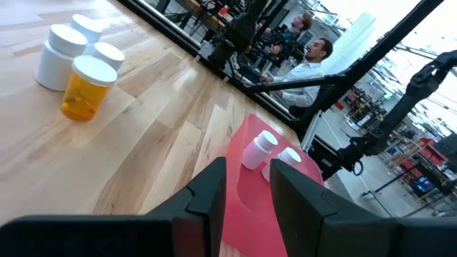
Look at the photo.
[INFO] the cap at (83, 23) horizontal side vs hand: Left.
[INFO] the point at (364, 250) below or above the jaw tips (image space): Below.
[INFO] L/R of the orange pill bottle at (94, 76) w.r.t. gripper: Left.
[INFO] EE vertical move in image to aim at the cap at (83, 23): Up.
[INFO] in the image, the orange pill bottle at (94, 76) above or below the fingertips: Above.
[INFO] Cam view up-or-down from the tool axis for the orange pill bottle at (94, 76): Up.
